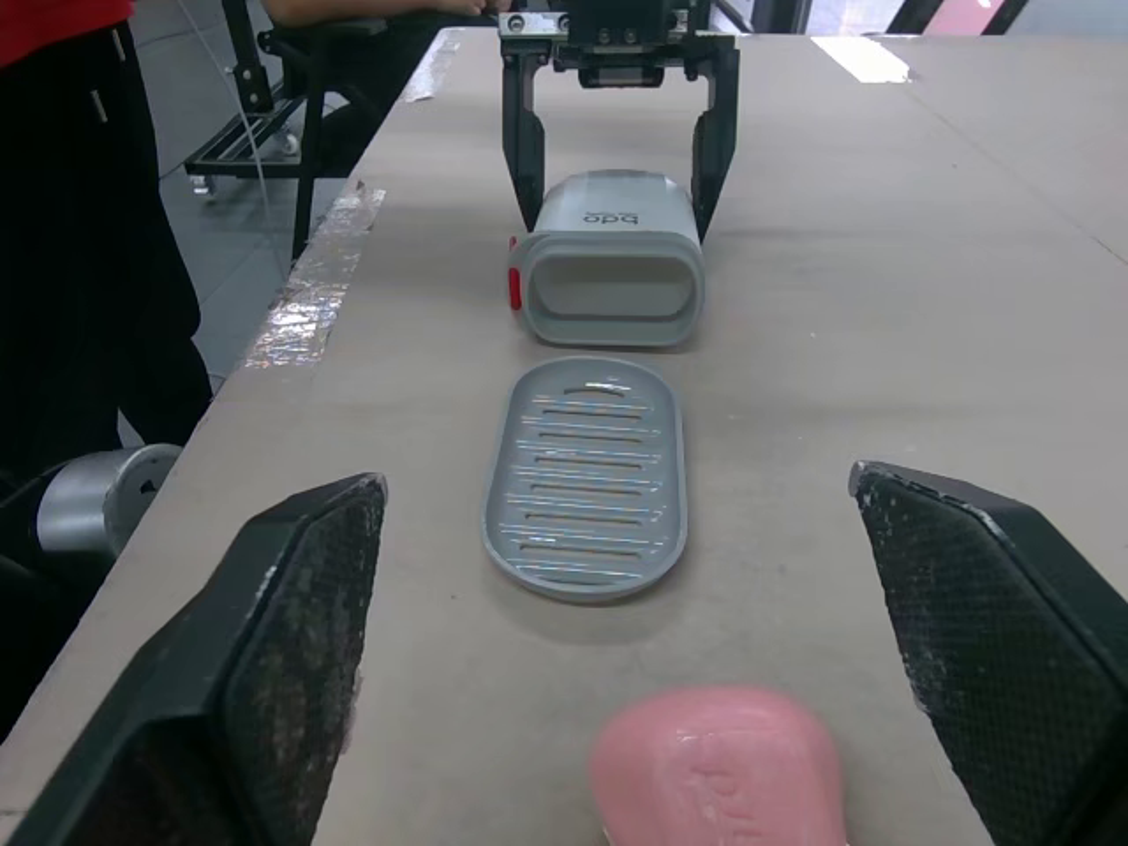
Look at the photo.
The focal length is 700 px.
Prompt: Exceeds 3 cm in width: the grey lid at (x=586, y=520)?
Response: Yes.

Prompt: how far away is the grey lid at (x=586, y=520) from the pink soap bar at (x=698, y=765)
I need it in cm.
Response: 8.5 cm.

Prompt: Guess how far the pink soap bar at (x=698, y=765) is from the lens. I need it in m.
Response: 0.139 m.

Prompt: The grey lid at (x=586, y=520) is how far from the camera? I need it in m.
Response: 0.211 m.

